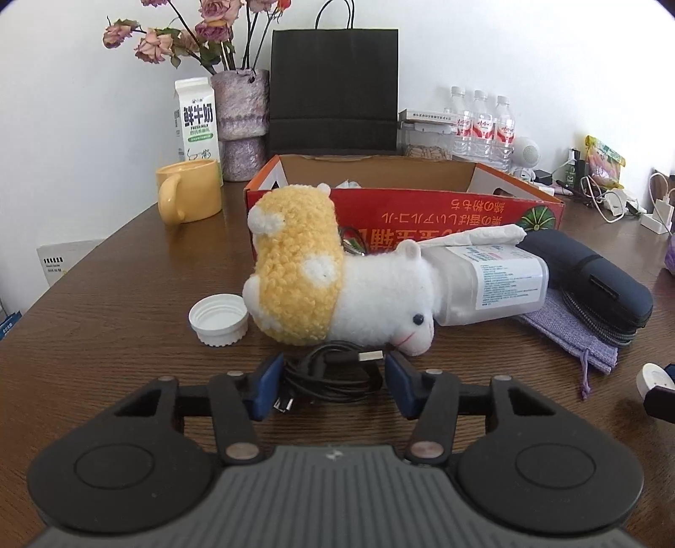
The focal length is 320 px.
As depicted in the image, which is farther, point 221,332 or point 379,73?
point 379,73

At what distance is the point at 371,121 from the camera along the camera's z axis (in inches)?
22.12

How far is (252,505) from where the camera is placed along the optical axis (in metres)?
0.04

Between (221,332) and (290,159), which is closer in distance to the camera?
(221,332)

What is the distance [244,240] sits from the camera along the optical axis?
1.120ft

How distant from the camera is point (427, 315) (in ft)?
0.58

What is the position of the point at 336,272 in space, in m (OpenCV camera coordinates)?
(0.000, -0.005, 0.172)

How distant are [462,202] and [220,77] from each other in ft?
1.74

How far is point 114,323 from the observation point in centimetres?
20.7

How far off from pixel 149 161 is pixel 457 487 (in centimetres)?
88.6

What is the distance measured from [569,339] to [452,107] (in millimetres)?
642

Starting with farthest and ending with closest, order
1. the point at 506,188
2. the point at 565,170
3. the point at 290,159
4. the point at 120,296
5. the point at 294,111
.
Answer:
the point at 565,170 → the point at 294,111 → the point at 290,159 → the point at 506,188 → the point at 120,296

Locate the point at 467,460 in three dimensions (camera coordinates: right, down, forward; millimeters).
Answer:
(27, 37, 53)

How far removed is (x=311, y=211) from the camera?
7.20 inches

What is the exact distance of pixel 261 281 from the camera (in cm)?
16.6

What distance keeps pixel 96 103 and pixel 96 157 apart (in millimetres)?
162

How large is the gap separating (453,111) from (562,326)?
2.035 feet

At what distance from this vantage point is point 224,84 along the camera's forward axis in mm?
501

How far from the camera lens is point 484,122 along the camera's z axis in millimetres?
612

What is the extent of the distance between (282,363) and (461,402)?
3.14 inches

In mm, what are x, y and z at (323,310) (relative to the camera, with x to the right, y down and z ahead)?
(-6, 15, 165)

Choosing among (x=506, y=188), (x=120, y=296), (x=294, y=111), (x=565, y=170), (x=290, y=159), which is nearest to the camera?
(x=120, y=296)

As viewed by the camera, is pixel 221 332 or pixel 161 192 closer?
pixel 221 332
